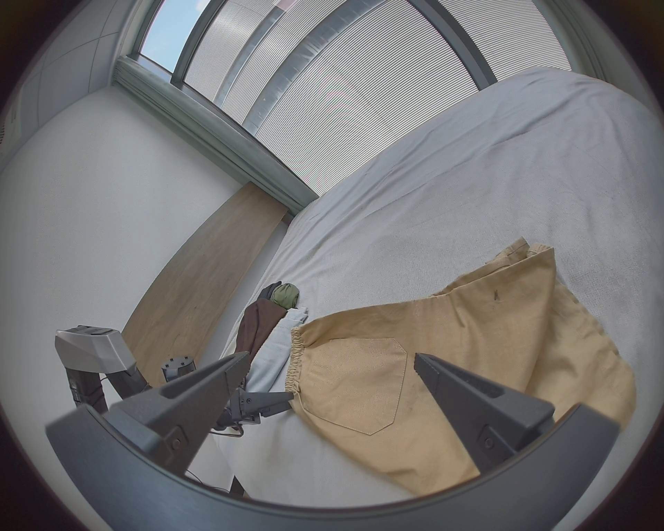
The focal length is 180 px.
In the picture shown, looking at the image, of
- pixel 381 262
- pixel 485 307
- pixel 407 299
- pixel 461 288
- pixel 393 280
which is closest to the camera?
pixel 485 307

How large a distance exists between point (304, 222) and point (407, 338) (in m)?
0.962

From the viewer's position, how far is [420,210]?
362 mm

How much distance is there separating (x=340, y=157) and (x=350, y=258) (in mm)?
980

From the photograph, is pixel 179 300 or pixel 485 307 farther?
pixel 179 300

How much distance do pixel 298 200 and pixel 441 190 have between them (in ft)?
3.775

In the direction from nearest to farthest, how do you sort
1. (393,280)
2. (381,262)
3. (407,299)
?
1. (407,299)
2. (393,280)
3. (381,262)

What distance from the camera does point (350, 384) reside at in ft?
0.683

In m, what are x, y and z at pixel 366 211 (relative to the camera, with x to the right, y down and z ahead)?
(0.112, -0.172, 0.549)

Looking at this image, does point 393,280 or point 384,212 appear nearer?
point 393,280

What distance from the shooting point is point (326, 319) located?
0.945 ft

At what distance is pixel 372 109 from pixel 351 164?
39.0cm

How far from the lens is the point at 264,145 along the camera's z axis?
1.146m

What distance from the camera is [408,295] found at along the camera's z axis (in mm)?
266

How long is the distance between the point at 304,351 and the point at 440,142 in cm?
72.6

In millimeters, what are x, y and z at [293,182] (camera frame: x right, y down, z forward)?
(-278, -606, 1229)

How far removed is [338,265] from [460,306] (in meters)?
0.335

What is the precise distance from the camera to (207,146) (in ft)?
3.349

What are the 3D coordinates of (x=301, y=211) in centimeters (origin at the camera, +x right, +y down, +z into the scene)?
(-23.1, -42.2, 135.5)

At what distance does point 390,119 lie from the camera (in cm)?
86.4

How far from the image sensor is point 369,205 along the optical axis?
563mm

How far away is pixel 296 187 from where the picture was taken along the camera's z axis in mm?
1251

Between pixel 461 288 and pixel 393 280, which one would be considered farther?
pixel 393 280
